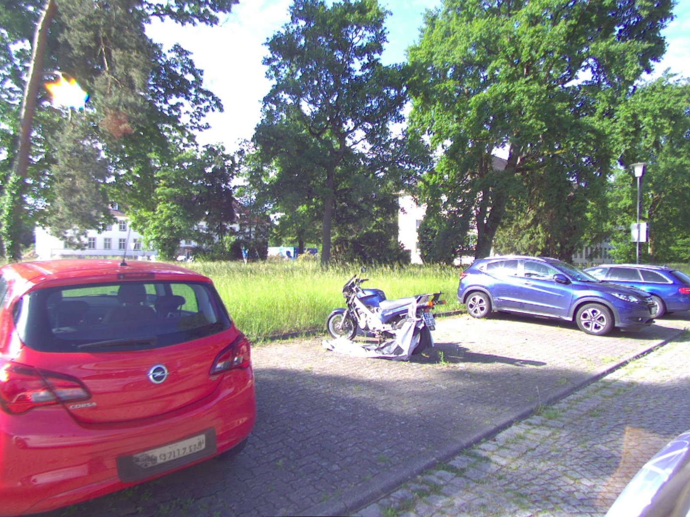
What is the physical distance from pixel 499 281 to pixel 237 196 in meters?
43.5

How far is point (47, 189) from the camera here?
2150 cm

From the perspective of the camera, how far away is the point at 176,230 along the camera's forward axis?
44869 mm

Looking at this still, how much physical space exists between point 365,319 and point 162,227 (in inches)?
1704

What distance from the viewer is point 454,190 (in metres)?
33.0

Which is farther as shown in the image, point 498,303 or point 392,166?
point 392,166

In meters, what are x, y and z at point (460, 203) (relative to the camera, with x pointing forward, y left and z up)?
(30.43, -7.97, 3.69)

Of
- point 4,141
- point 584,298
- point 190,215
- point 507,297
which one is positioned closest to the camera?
point 584,298

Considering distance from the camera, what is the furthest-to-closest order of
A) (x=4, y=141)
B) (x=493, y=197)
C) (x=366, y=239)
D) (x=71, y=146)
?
(x=366, y=239) > (x=493, y=197) > (x=4, y=141) > (x=71, y=146)

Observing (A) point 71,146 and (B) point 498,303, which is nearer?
(B) point 498,303

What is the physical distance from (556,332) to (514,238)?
42.0 metres

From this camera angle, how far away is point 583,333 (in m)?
9.19

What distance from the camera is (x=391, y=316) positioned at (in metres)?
6.84

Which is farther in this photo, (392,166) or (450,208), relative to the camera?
(450,208)

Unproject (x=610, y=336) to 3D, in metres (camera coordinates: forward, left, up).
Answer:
(9.01, -5.31, -1.50)

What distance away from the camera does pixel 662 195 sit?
2251 inches

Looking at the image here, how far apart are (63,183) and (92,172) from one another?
4.48 ft

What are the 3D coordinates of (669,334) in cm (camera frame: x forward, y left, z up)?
(957, -681, -154)

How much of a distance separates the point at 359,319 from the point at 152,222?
4415 centimetres

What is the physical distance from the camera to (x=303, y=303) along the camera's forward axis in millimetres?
8714

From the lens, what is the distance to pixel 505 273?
1087 cm

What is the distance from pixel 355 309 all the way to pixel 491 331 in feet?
11.5

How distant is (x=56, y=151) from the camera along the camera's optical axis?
17033 mm
